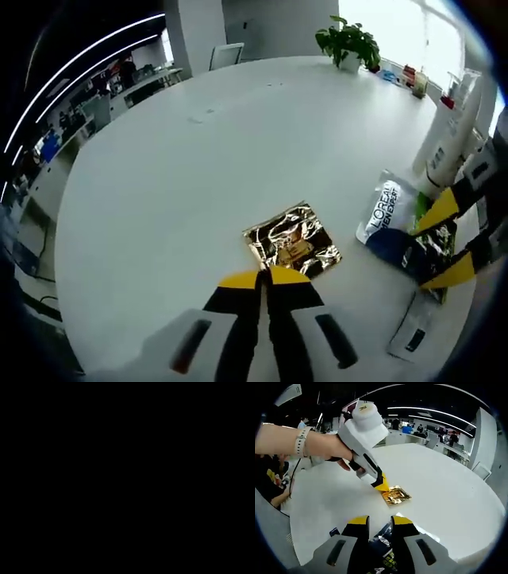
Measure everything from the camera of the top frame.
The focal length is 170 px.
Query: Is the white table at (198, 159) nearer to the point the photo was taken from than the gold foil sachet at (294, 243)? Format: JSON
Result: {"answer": false}
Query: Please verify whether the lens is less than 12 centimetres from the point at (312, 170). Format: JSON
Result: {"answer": false}
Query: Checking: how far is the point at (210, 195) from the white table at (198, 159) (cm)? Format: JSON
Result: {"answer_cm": 7.0}
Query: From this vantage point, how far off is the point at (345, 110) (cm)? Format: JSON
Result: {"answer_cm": 28.3}
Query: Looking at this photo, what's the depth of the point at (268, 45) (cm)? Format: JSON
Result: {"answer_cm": 204.8}
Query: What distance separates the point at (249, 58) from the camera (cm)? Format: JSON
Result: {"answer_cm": 245.7}
